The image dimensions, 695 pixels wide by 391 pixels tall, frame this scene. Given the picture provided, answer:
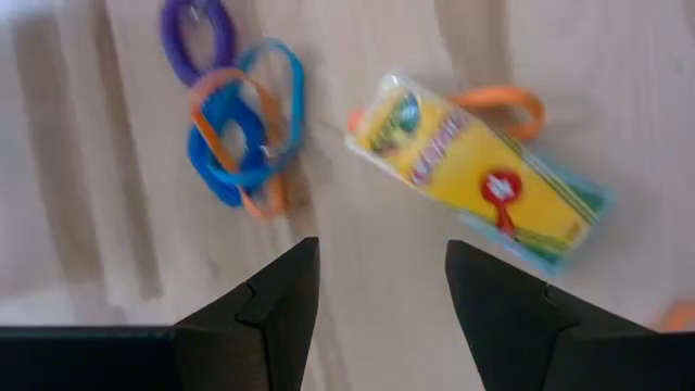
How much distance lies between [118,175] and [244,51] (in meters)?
0.110

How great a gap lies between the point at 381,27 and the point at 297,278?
0.130 metres

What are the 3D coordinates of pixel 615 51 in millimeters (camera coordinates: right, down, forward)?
(102, -56, 134)

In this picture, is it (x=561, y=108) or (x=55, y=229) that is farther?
(x=55, y=229)

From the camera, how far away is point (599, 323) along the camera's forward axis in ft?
0.191

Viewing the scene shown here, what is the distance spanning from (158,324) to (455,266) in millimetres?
185

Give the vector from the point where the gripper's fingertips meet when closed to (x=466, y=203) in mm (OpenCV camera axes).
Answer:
(35, -17, 27)

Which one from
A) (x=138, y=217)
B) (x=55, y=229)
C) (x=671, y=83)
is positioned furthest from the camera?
(x=55, y=229)

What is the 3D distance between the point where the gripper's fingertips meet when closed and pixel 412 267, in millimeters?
53

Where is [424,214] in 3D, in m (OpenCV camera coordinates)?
(0.033, 0.007, 0.156)

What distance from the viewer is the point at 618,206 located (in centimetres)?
13.3

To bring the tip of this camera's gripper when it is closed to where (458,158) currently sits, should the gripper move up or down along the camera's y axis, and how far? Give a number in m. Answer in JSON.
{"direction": "up", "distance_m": 0.035}

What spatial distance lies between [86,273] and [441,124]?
23.3 cm

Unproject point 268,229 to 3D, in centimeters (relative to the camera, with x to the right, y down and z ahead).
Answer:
(-4.2, 1.6, 18.1)

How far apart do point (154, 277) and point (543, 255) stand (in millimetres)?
202

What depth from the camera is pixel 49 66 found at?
0.756 feet

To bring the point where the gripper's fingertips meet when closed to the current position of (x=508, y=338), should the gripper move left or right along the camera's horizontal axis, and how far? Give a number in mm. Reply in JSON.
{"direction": "right", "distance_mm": 22}

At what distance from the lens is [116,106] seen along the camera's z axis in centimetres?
21.3

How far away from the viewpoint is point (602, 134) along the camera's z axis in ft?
0.443

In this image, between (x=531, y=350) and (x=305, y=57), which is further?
(x=305, y=57)

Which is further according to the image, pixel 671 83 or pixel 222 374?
pixel 671 83

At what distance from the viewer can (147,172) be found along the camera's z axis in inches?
8.09

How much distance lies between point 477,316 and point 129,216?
0.677ft

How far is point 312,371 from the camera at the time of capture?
0.174m

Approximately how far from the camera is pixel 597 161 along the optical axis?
135 mm

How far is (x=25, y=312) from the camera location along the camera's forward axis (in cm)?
23.9

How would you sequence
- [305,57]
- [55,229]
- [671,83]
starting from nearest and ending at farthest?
1. [671,83]
2. [305,57]
3. [55,229]
